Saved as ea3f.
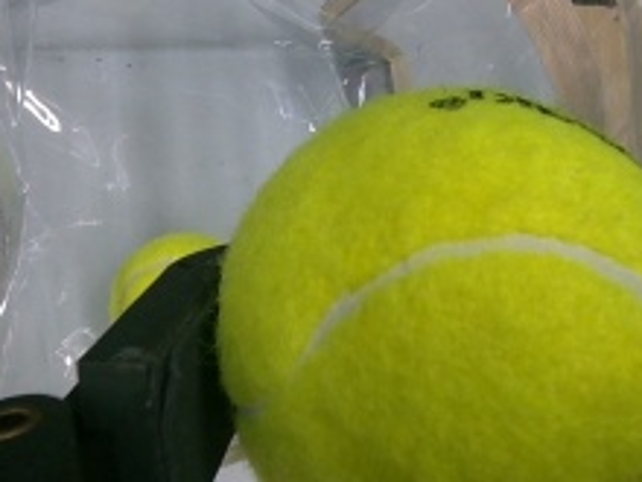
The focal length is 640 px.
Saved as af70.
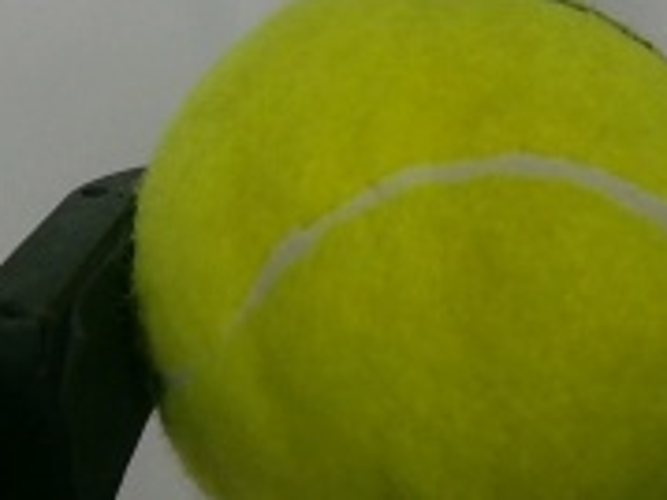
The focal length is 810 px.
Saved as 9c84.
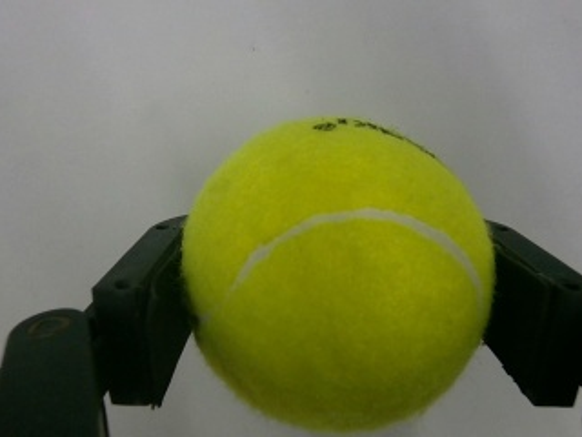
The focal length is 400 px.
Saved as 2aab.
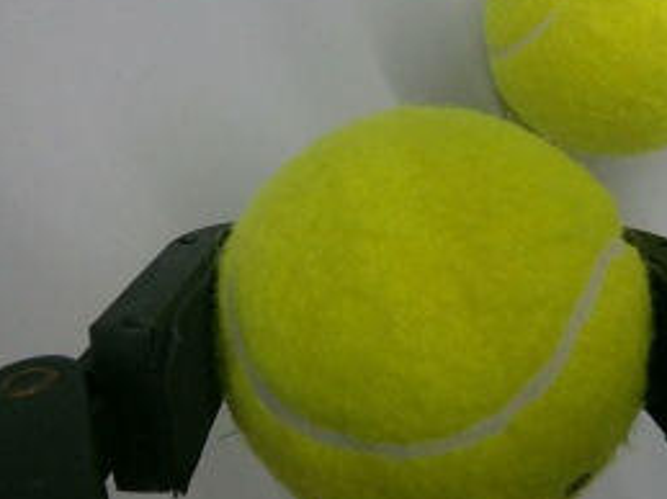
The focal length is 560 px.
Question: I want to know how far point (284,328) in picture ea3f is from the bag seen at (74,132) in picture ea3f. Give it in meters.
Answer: 0.314 m

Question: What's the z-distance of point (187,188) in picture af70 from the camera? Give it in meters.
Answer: 0.074 m

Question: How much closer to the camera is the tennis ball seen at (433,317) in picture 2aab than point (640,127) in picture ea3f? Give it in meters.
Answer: 0.130 m

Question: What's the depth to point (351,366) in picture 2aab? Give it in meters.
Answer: 0.067 m

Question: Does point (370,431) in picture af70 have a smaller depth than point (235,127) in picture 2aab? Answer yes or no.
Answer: Yes

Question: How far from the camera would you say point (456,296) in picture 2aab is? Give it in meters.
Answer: 0.066 m

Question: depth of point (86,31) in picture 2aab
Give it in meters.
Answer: 0.151 m

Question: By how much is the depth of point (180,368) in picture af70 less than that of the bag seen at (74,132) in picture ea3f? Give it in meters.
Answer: 0.276 m

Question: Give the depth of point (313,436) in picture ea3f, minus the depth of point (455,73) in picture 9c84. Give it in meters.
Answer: -0.063 m

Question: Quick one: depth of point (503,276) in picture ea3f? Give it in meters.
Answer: 0.062 m

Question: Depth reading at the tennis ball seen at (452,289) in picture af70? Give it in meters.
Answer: 0.063 m

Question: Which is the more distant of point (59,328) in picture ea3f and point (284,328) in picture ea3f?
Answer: Point (59,328) in picture ea3f

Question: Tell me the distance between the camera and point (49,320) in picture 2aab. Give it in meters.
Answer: 0.145 m

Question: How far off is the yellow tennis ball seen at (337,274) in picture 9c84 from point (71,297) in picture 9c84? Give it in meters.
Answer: 0.100 m

